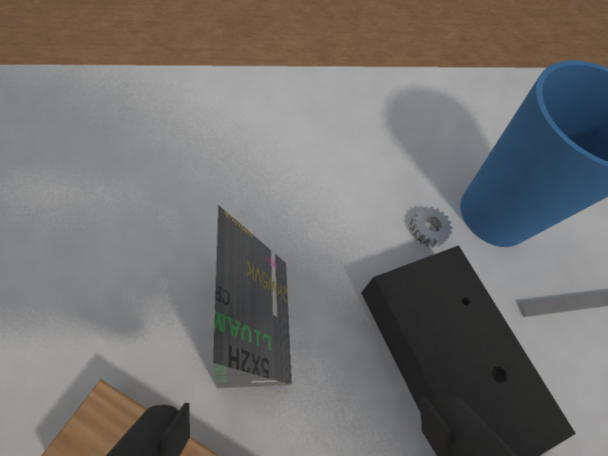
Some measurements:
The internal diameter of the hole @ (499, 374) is 0.3 inches.
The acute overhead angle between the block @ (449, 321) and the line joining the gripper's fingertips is 68°.
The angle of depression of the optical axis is 60°.
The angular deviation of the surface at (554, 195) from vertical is 6°.
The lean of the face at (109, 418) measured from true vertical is 90°.
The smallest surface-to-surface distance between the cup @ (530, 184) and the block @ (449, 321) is 1.2 inches.
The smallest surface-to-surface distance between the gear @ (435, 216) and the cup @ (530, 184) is 0.5 inches.
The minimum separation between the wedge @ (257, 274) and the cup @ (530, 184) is 4.6 inches.
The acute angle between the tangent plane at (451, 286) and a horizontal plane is 0°.
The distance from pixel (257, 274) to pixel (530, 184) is 5.5 inches.
